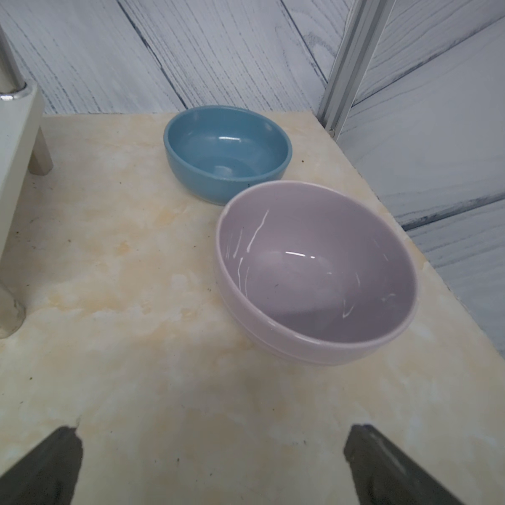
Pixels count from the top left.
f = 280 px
**Grasp planning: width of the lilac bowl near (317, 274)?**
Width-wise, the lilac bowl near (317, 274) comes in at 4.4 inches.

**Which of the blue bowl near (229, 150) and the lilac bowl near (317, 274) is at the front, depth-wise?**
Of the two, the blue bowl near (229, 150) and the lilac bowl near (317, 274), the one nearest the camera is the lilac bowl.

**How long would a straight line from the blue bowl near (229, 150) to the lilac bowl near (317, 274) be?**
The distance of the blue bowl near (229, 150) from the lilac bowl near (317, 274) is about 6.2 inches.

